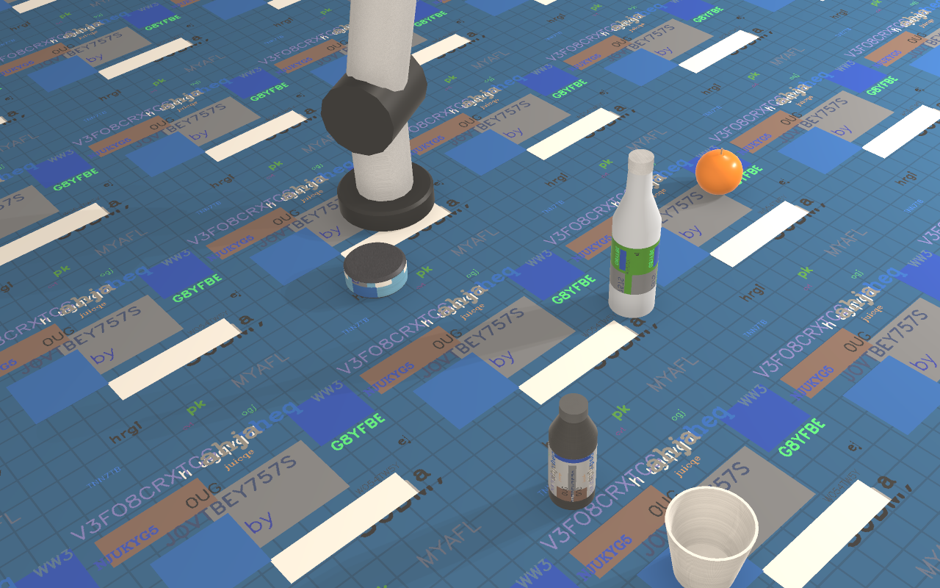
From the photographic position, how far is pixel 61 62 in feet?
6.616

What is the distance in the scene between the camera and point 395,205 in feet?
5.192

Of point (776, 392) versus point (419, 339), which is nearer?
point (776, 392)

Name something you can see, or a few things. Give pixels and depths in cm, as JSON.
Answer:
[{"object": "bottle", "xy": [572, 454], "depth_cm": 114.7}, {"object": "can", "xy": [375, 270], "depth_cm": 147.6}]

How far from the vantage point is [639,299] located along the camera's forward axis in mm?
1414

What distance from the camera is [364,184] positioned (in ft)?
5.189

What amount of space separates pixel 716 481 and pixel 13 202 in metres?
1.130

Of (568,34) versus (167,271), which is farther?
(568,34)

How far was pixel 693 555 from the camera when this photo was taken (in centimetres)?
106.4

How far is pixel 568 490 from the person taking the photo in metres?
1.186

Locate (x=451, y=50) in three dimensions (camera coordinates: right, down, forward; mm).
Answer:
(-34, -436, 1984)

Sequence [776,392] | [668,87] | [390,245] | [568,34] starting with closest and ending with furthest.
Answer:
[776,392] < [390,245] < [668,87] < [568,34]

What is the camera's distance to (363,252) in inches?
59.26

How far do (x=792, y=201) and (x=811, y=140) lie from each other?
16.8cm

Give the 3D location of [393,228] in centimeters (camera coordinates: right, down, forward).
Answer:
(-10.9, -9.4, 158.8)

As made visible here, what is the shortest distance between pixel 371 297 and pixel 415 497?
34.0 centimetres

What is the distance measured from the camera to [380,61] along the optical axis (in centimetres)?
143.6

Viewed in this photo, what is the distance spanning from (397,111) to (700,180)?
0.456 m
